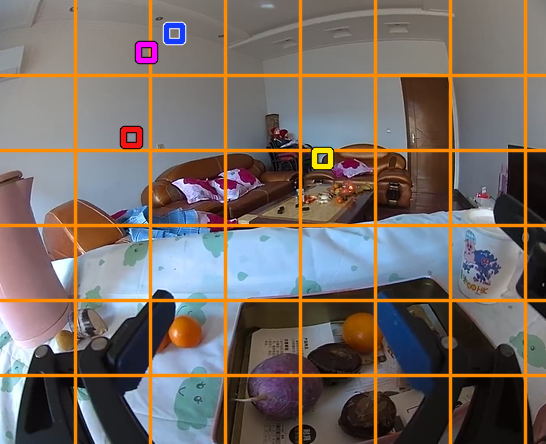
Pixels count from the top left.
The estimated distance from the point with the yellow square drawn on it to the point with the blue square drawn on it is 3.17 metres.
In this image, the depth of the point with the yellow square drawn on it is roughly 3.98 metres.
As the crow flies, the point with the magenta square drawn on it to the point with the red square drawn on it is 1.19 metres.
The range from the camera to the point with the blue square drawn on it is 2.40 metres.
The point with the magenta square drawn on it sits 2.15 metres from the camera.
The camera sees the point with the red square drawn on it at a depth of 2.26 metres.
